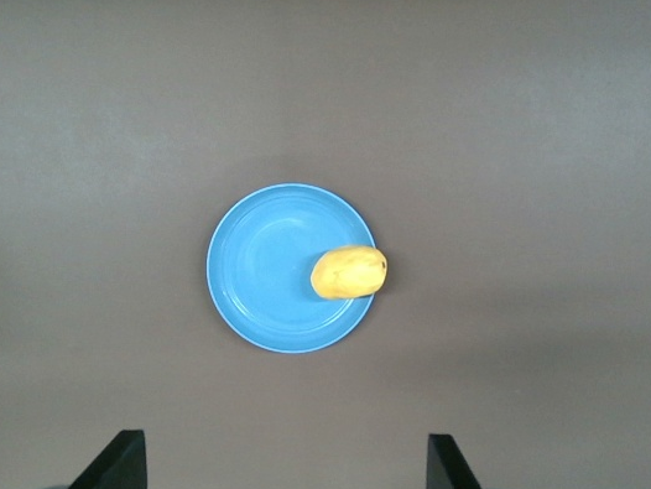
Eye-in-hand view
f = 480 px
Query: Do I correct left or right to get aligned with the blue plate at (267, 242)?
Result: left
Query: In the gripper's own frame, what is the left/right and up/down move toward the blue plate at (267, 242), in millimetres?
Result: 50 to the left / 43 up
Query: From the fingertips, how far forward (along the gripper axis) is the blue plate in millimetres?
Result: 419
